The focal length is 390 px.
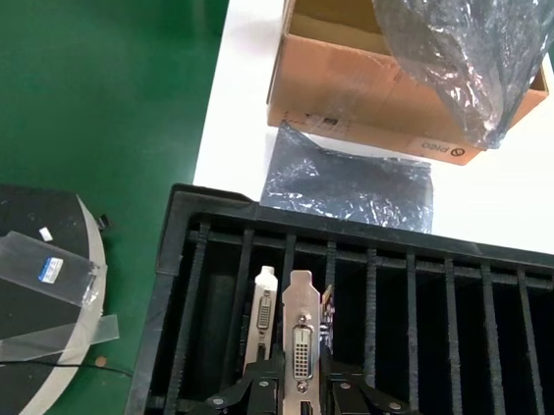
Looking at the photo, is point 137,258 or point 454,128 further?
point 137,258

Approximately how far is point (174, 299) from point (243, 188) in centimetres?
22.7

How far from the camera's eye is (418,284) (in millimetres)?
389

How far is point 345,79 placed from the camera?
0.453 metres

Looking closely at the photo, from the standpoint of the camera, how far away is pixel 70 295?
894 mm

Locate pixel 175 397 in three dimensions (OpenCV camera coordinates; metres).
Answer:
(-0.079, 0.148, 0.295)

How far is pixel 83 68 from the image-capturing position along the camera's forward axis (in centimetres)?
142.5

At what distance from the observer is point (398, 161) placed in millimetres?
563

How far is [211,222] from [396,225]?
0.268m

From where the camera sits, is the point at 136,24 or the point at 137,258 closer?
the point at 137,258

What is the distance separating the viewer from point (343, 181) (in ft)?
1.704

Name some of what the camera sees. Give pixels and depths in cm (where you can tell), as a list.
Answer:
- black container (455, 271): 37.7 cm
- brown box (357, 105): 49.1 cm
- packaging (474, 47): 30.6 cm
- round black stand (23, 301): 88.7 cm
- graphics card (303, 322)

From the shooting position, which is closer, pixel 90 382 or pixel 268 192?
pixel 268 192

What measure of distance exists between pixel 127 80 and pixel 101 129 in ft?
0.751

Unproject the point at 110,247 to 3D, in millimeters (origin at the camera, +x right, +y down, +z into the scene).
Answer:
(-513, 124, 1184)

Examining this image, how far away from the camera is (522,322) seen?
367mm

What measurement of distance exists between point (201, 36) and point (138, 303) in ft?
3.547

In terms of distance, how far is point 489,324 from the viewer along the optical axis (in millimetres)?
360
